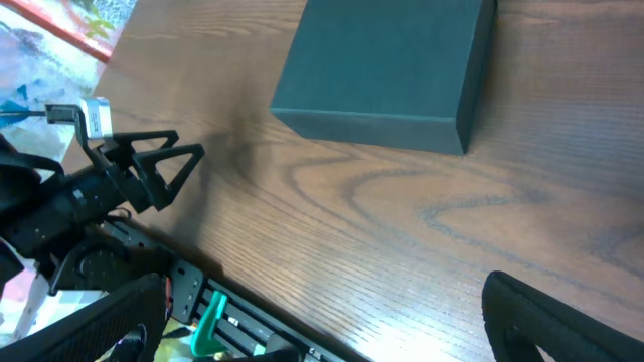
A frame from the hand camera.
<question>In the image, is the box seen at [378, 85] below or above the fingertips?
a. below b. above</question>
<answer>b.</answer>
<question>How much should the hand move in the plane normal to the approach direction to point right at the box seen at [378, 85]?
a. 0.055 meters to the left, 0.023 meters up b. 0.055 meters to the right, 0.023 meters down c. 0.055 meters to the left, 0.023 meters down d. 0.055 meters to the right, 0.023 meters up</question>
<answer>d.</answer>
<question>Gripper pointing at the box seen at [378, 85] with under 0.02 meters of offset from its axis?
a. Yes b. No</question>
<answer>b.</answer>
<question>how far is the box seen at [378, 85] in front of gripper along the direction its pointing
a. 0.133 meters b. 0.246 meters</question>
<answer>b.</answer>
